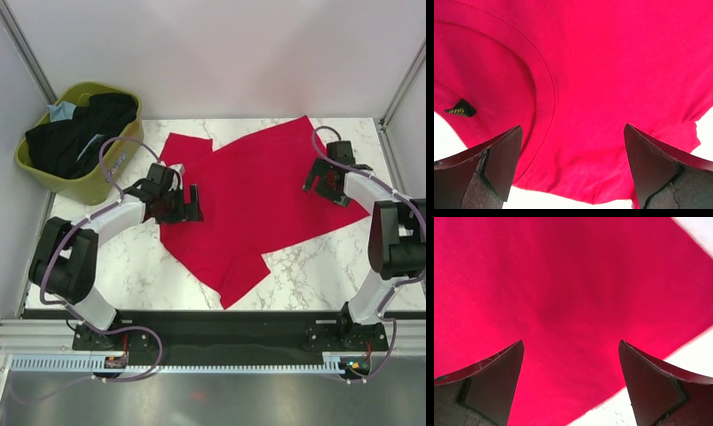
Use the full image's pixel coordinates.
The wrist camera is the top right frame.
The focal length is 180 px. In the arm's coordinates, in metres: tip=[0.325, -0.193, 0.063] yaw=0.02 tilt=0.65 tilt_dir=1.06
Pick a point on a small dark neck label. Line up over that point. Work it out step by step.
Small dark neck label: at (460, 107)
Going straight down, the gripper lands at: (555, 110)
Offset right in the picture ≈ -0.087 m
Offset up in the picture ≈ 0.015 m
Picture right, in the arm's axes = (cos(yaw), sin(yaw)) = (cos(0.02), sin(0.02)) = (1.000, 0.020)
Picture up, in the arm's axes = (-sin(yaw), cos(yaw)) = (-0.020, 1.000)
Move = offset right · picture right + offset up · picture up = -0.087 · (1.000, 0.020) + 0.015 · (-0.020, 1.000) = (-0.087, 0.013) m
New position = tip + move = (0.325, -0.193) + (-0.087, 0.013) = (0.238, -0.180) m
Distance to move = √((-0.087)² + 0.013²) = 0.088 m
Lined up already (within 0.02 m)? 0.088 ≥ 0.02, so no
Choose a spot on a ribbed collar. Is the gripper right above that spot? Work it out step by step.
Ribbed collar: at (546, 88)
Going straight down, the gripper lands at: (555, 110)
Offset right in the picture ≈ -0.008 m
Offset up in the picture ≈ 0.026 m
Picture right, in the arm's axes = (cos(yaw), sin(yaw)) = (cos(0.02), sin(0.02)) = (1.000, 0.020)
Picture up, in the arm's axes = (-sin(yaw), cos(yaw)) = (-0.020, 1.000)
Move = offset right · picture right + offset up · picture up = -0.008 · (1.000, 0.020) + 0.026 · (-0.020, 1.000) = (-0.009, 0.026) m
New position = tip + move = (0.325, -0.193) + (-0.009, 0.026) = (0.316, -0.167) m
Distance to move = √((-0.009)² + 0.026²) = 0.028 m
Lined up (within 0.02 m)? 0.028 ≥ 0.02, so no
